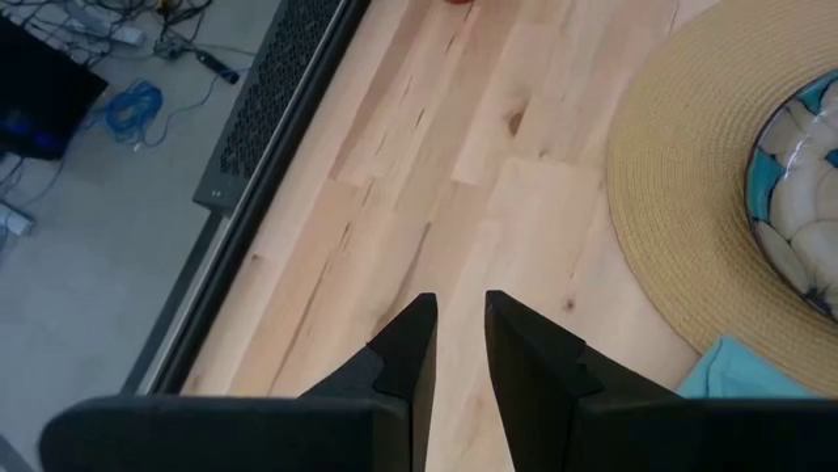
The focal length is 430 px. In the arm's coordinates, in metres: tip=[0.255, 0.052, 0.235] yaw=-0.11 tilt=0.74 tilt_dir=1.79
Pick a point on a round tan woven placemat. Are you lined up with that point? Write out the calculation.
Round tan woven placemat: pixel (754, 47)
Spot straight below the gripper: (525, 366)
Offset right in the image ≈ 0.207 m
Offset up in the image ≈ 0.249 m
Image right, in the arm's axes = (cos(yaw), sin(yaw)) = (cos(-0.11), sin(-0.11)) = (0.994, -0.110)
Image up, in the arm's axes = (-sin(yaw), cos(yaw)) = (0.110, 0.994)
Move = offset right × image right + offset up × image up = 0.207 × (0.994, -0.110) + 0.249 × (0.110, 0.994) = (0.233, 0.225) m
Target = tip + move = (0.255, 0.052) + (0.233, 0.225) = (0.488, 0.277) m
Distance to move = √(0.233² + 0.225²) = 0.324 m
Lined up (within 0.02 m)? 0.324 ≥ 0.02, so no
